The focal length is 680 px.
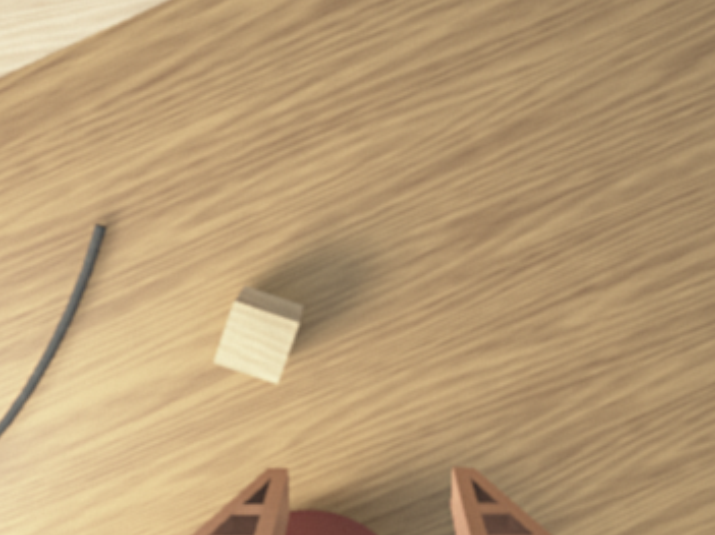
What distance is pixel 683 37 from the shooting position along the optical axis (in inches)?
12.02

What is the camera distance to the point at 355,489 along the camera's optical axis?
34.8 cm

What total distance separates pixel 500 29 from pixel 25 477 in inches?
12.42

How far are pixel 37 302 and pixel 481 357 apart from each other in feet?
0.706

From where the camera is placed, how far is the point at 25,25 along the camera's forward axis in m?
0.302

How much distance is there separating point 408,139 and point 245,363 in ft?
0.413

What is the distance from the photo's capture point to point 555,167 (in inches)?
12.46

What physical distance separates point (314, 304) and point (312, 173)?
2.46 inches

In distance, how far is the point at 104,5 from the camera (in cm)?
30.0

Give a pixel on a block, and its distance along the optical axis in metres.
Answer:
[259,334], 0.300 metres

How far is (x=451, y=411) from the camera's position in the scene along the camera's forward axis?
34.0 centimetres

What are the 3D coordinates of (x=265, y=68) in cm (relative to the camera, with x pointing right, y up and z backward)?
(-4.1, 9.0, -30.6)

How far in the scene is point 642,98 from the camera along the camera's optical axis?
311 mm

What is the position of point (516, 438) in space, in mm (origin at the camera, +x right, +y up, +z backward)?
(80, -86, -344)

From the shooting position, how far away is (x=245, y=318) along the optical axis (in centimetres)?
29.8
